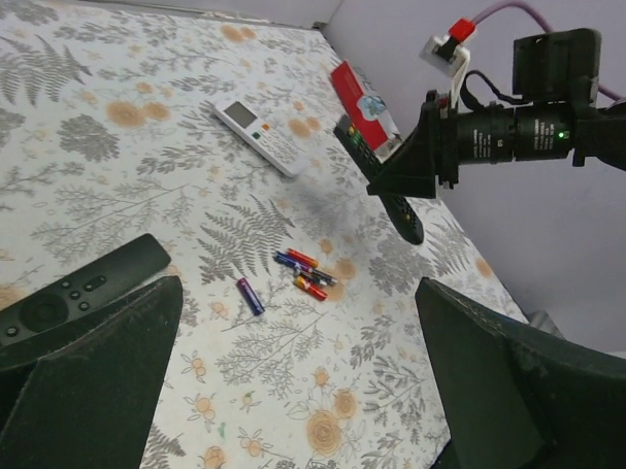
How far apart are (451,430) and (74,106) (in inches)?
18.60

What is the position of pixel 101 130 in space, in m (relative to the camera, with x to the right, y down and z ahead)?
(-0.230, -0.113, 0.432)

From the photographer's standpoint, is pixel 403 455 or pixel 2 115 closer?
pixel 2 115

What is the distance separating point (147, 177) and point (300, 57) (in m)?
0.440

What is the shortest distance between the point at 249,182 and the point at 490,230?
0.498 m

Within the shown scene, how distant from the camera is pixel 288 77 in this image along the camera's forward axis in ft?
2.263

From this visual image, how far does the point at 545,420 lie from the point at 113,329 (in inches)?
3.66

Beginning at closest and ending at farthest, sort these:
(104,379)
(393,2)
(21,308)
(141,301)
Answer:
(104,379), (141,301), (21,308), (393,2)

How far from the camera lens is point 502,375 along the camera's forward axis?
0.286 ft

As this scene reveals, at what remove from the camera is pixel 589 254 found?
68.3 centimetres

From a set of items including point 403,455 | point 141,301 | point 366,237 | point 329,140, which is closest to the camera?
point 141,301

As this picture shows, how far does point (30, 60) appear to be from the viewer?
0.426 meters

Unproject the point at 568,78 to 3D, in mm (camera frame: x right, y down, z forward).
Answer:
(234, -143, 373)

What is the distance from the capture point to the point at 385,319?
528 millimetres

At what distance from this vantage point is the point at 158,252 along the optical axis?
0.385 meters

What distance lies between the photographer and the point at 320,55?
2.607 ft

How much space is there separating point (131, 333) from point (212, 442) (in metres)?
0.280

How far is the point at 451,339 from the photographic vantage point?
11.7cm

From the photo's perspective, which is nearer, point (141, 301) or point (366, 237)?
point (141, 301)

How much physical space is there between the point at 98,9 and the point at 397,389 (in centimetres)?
61.5

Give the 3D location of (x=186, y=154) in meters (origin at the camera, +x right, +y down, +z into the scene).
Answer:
(-0.152, -0.096, 0.481)

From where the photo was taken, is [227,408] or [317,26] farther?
[317,26]

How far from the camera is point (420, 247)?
65.2 centimetres
